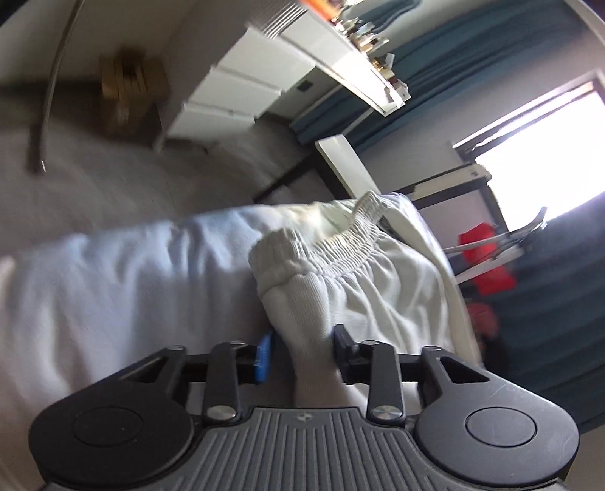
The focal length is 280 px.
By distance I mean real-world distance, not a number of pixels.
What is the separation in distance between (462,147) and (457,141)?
0.260ft

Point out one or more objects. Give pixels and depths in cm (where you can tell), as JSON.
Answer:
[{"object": "grey floor", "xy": [113, 170], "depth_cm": 83.6}, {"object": "cardboard box", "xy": [128, 90], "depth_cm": 72.8}, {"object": "white drawers", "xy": [235, 101], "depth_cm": 94.8}, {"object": "bright window", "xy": [540, 150]}, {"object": "cream sweatpants", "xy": [378, 279]}]

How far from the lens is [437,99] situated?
5.062 ft

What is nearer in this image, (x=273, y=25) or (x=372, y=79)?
(x=273, y=25)

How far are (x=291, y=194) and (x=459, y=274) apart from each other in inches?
39.91

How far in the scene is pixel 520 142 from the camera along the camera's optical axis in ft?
4.714

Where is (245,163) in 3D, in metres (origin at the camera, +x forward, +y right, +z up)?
(1.446, -0.341, 0.535)

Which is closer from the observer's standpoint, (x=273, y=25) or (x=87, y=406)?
(x=87, y=406)

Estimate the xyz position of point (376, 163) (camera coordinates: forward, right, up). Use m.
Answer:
(1.961, 0.500, 0.731)

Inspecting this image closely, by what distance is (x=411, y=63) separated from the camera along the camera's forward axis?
1.551 metres

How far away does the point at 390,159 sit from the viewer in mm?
1908

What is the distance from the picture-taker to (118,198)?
826 millimetres

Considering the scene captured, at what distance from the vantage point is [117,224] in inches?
31.34

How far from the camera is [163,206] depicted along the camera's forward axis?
970mm

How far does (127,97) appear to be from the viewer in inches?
28.79

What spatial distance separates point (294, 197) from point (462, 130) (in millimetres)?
1282

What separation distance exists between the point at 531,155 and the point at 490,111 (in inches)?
16.54
